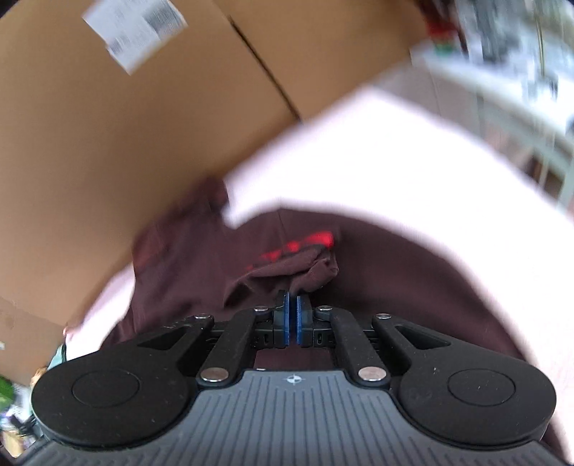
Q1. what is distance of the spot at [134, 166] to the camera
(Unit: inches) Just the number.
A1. 11.3

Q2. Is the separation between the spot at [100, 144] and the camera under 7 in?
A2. No.

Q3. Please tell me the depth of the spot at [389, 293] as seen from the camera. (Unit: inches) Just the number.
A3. 5.2

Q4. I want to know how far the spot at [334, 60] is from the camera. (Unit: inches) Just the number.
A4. 11.0

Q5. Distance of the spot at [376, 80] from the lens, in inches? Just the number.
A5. 12.3

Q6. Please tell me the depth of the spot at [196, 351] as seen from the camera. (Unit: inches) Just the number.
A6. 2.9

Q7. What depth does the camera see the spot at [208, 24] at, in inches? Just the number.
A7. 8.0

